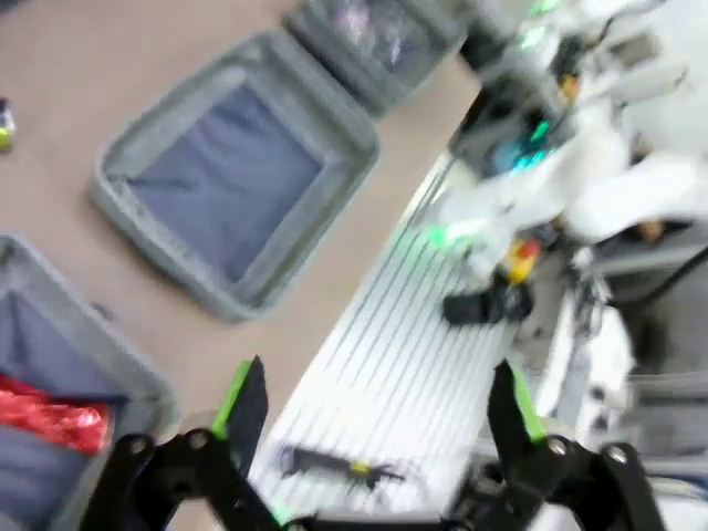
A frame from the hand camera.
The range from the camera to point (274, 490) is 54.9 centimetres.
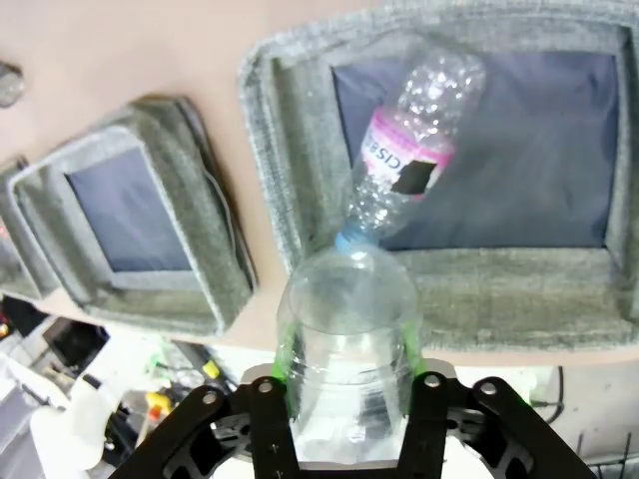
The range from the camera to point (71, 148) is 26.9 centimetres.
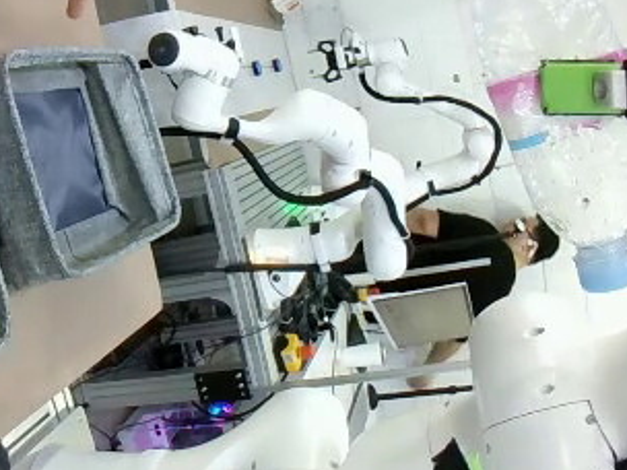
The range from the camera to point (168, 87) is 152.4 centimetres.
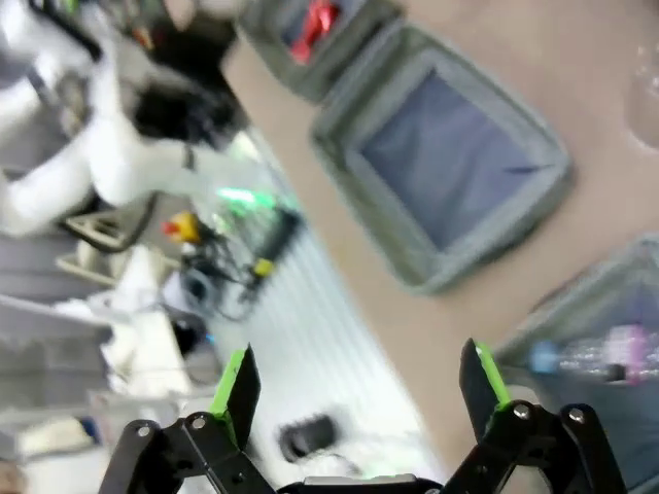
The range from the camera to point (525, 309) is 37.4 centimetres.
